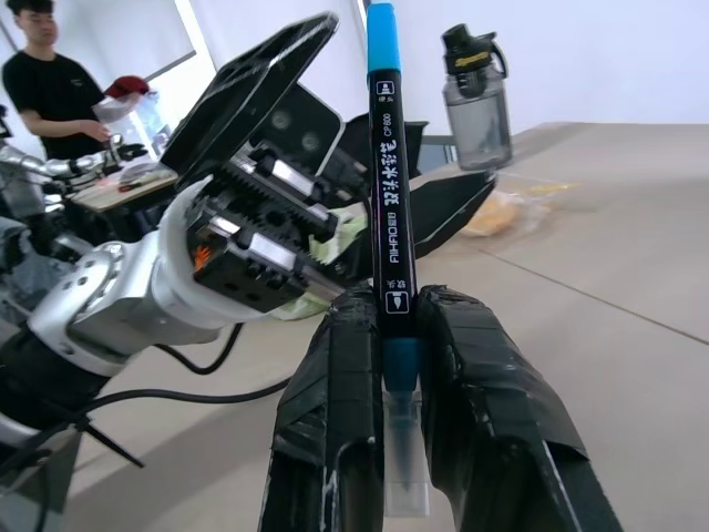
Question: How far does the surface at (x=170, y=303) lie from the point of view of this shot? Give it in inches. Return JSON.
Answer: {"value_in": 8.0}

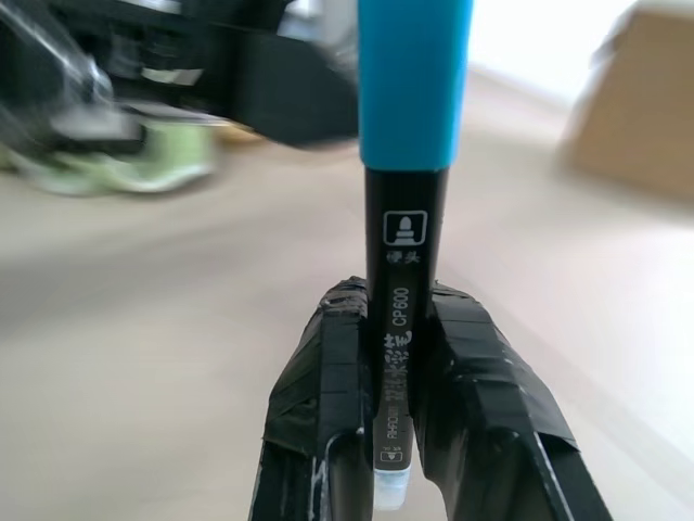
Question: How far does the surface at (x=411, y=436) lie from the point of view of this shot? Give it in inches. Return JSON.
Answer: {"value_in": 3.4}

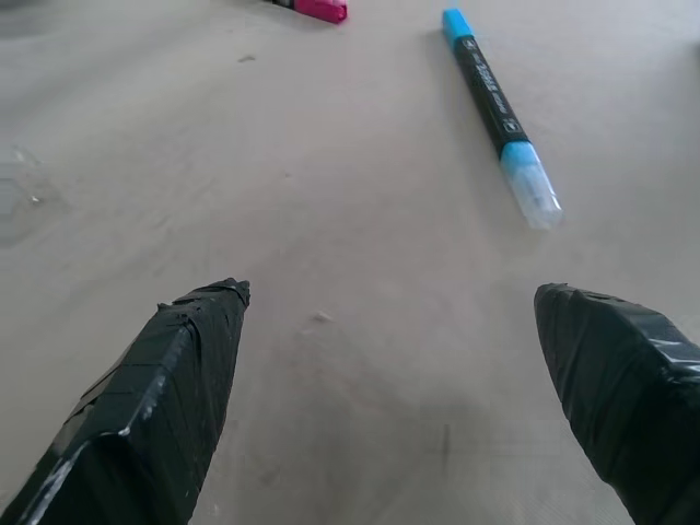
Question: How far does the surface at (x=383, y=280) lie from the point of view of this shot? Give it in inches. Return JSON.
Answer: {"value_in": 5.1}

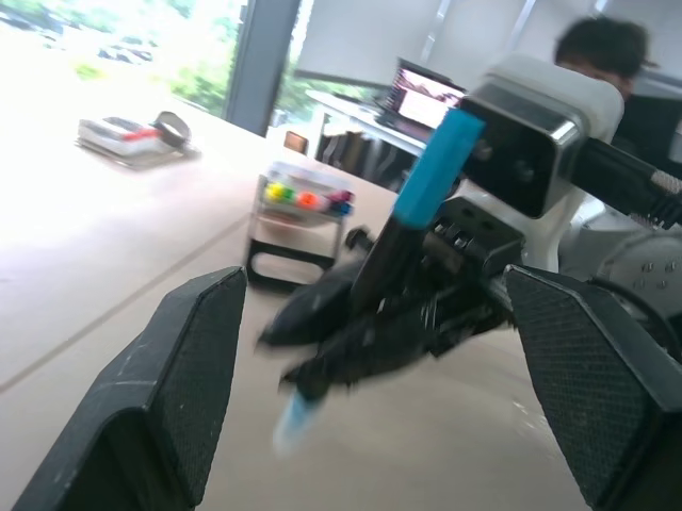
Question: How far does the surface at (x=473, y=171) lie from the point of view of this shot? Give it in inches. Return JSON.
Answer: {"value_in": 6.0}

